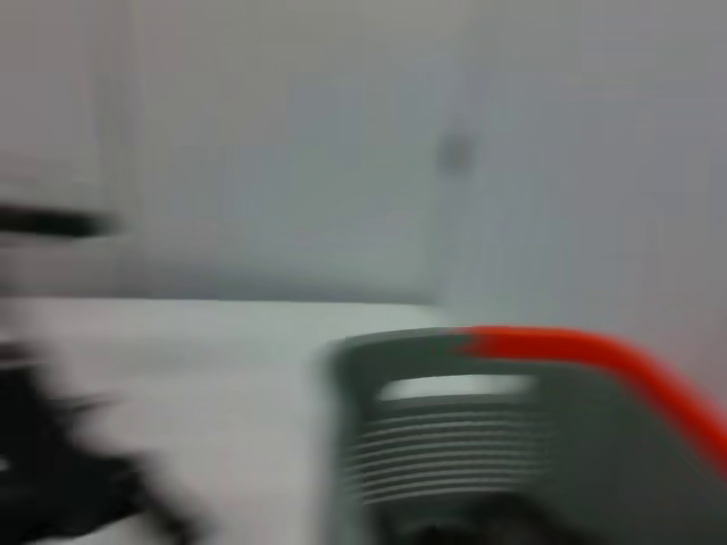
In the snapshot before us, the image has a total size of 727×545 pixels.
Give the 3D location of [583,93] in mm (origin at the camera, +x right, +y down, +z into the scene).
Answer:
(195, -167, 635)

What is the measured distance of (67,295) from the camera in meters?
0.778

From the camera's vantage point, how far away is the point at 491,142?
0.704 metres

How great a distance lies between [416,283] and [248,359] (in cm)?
25.6

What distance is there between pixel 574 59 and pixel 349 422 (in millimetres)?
386

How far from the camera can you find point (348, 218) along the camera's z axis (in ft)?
2.629

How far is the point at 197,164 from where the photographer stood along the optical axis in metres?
0.725

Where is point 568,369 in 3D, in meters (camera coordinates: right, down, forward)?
(0.149, 0.070, 0.519)

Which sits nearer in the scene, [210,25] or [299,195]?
[210,25]

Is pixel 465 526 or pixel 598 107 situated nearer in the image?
pixel 465 526

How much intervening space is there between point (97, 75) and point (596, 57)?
458 millimetres

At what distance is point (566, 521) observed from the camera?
556 millimetres

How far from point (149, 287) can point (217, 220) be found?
0.118 metres

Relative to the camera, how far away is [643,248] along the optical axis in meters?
0.667

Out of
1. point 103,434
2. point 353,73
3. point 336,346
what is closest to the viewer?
point 336,346

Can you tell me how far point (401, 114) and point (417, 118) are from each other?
19 mm

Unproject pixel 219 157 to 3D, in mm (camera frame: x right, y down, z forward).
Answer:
(-159, -125, 726)

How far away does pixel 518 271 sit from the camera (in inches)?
29.46

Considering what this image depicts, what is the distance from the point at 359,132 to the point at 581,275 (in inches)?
10.96

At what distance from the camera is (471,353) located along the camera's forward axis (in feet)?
1.628

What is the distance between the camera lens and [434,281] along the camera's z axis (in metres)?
0.828

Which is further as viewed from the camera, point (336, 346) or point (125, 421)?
point (125, 421)

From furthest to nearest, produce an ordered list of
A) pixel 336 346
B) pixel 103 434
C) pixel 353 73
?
pixel 353 73, pixel 103 434, pixel 336 346
